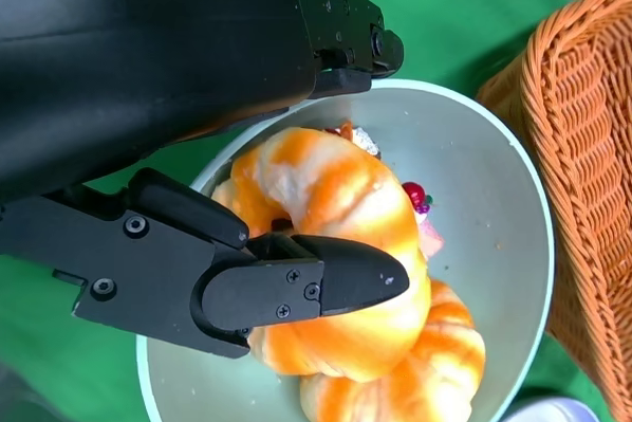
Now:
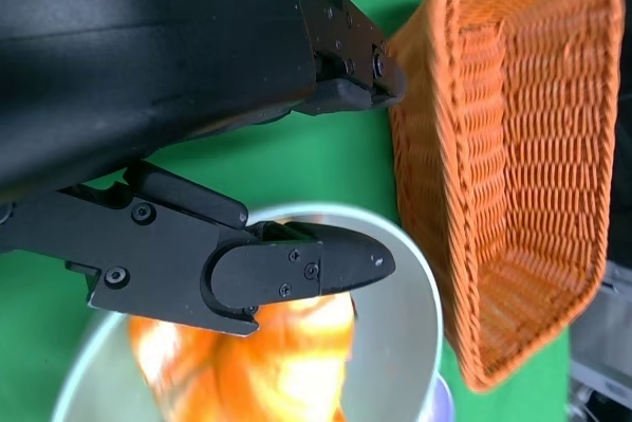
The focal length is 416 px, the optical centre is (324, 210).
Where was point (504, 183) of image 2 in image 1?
[624, 195]
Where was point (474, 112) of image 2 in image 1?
[578, 135]
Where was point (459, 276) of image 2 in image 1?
[594, 325]
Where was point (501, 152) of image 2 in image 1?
[615, 166]
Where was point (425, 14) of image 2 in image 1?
[519, 82]
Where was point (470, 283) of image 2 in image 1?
[608, 330]
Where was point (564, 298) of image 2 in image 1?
out of view
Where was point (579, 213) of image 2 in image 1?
out of view
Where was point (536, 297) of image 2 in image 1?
out of view
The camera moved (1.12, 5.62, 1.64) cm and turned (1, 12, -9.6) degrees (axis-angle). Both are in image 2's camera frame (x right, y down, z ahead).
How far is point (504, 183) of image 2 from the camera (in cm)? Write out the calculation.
Same point in image 1: (624, 195)
Lens distortion: small
With the camera's turn undone = (624, 195) rotated by (-1, -12, 9.6) degrees = (506, 241)
Disparity in y = 241 - 183 = 58 px
Pixels from centre = 241 - 210 = 31 px
Depth = (focal length * move down - pixels from centre * move ahead) / disparity = (416 * 5.62 - 31 * 1.64) / 58 = (2337.92 - 50.84) / 58 = 2287.08 / 58 = 39.4 cm
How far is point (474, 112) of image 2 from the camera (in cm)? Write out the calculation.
Same point in image 1: (578, 135)
Lens distortion: small
With the camera's turn undone = (578, 135) rotated by (-1, -12, 9.6) degrees = (478, 182)
Disparity in y = 182 - 112 = 70 px
Pixels from centre = 182 - 210 = -28 px
Depth = (focal length * move down - pixels from centre * move ahead) / disparity = (416 * 5.62 - (-28) * 1.64) / 70 = (2337.92 - (-45.92)) / 70 = 2383.84 / 70 = 34.1 cm
